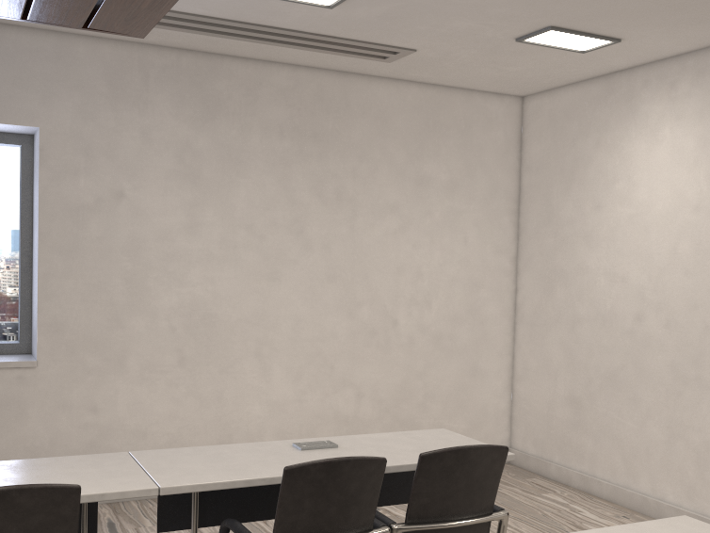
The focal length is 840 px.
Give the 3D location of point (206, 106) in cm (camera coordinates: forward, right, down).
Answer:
(557, -98, -105)

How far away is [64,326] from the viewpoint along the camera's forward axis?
520 cm

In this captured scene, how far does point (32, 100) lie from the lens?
510 cm

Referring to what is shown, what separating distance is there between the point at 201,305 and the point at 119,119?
4.27ft

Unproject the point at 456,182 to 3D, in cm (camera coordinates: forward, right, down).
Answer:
(642, 78, -64)

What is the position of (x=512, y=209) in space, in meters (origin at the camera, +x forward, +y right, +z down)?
(6.65, 1.26, -0.45)

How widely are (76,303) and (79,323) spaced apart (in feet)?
0.41

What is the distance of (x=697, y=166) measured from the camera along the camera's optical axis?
5079 mm

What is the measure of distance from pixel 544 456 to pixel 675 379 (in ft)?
4.77

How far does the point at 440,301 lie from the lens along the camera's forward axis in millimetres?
6375

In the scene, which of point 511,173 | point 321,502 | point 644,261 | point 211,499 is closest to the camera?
point 321,502

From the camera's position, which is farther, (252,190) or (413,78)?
(413,78)

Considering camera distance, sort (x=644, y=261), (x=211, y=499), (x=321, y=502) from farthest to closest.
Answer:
(x=644, y=261) → (x=211, y=499) → (x=321, y=502)

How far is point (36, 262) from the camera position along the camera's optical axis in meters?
5.22

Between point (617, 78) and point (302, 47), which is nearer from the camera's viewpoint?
point (302, 47)

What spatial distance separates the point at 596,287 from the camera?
19.2ft

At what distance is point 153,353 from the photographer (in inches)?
214

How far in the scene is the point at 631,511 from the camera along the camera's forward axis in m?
5.38

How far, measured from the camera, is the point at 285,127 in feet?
19.1

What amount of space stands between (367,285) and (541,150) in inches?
68.0

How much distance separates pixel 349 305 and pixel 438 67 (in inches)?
69.9

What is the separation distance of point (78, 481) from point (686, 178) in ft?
13.0

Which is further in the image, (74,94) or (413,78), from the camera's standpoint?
(413,78)
